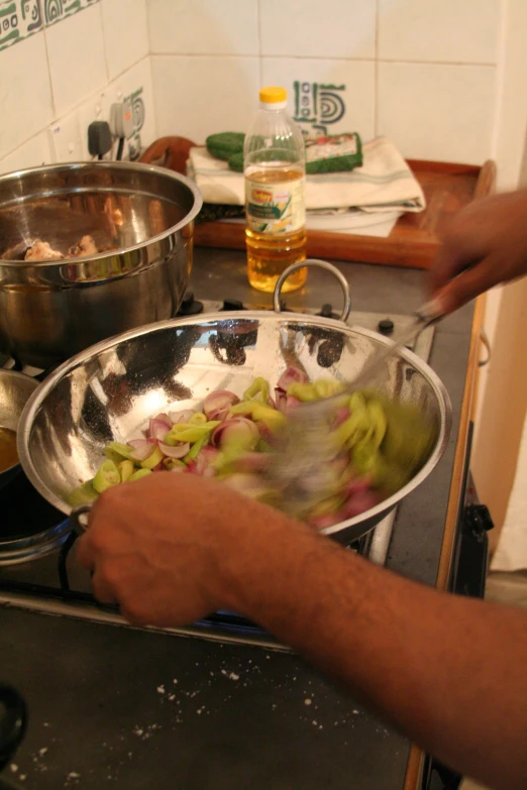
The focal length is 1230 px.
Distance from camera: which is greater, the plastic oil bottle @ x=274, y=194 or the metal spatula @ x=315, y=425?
the plastic oil bottle
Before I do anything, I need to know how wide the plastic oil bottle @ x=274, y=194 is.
7 centimeters
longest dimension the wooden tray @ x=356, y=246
43 centimeters
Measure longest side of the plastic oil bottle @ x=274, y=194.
23 centimeters
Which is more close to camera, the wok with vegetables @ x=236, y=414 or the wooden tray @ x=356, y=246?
the wok with vegetables
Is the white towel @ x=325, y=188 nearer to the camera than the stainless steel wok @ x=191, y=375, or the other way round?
the stainless steel wok
